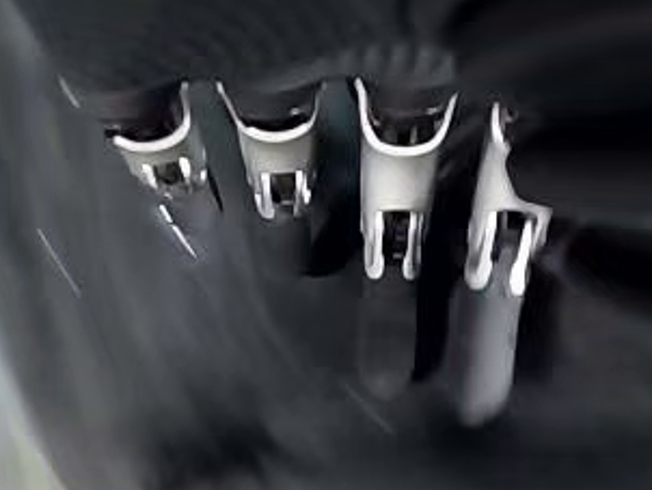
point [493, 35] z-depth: 6.5 centimetres
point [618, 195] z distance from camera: 6.2 centimetres
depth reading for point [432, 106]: 11.4 centimetres
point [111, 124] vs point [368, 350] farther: point [368, 350]
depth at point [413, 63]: 8.1 centimetres
